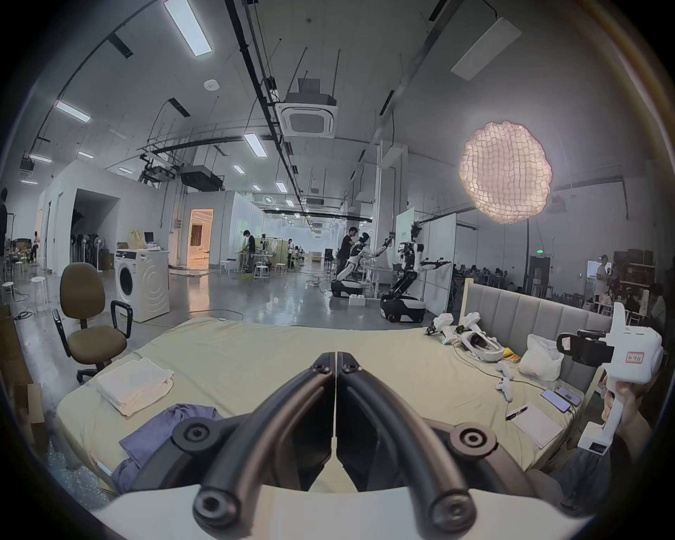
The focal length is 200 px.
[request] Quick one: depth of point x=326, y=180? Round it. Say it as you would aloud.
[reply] Eight hundred fifty-four centimetres.
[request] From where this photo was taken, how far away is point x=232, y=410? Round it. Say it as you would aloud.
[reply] Forty-four centimetres.
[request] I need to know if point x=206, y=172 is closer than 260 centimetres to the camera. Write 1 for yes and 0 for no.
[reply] 0
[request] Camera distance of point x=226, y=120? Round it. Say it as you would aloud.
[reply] Four hundred forty-two centimetres.
